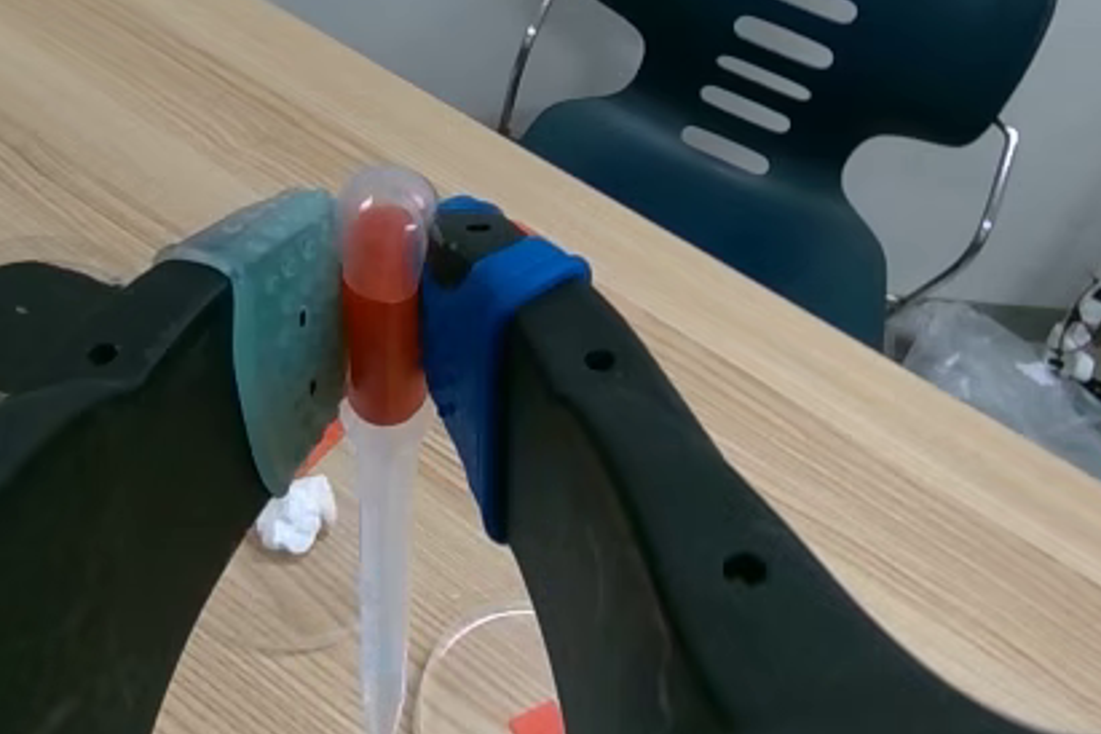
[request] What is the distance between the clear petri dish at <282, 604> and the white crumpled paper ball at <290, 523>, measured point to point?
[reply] That's roughly 2.7 cm.
